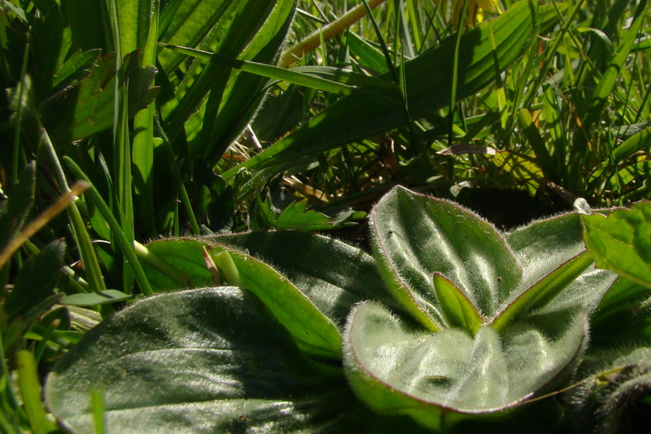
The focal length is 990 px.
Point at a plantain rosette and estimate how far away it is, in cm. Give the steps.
Position in the image: (323, 357)
Endpoints: (65, 426), (613, 276)
Size in pixels = √((613 − 65)² + (426 − 276)²) = 568 px
Physical size ≈ 10.3 cm
Depth = focal length × physical size / size in pixels = 990 × 10.3 / 568 = 18.0 cm
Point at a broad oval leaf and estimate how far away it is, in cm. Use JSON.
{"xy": [231, 411], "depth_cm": 17.4}
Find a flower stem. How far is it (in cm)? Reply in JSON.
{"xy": [342, 22], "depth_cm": 25.6}
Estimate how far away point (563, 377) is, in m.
0.169
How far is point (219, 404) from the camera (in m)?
0.174
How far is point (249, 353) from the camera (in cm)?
18.4
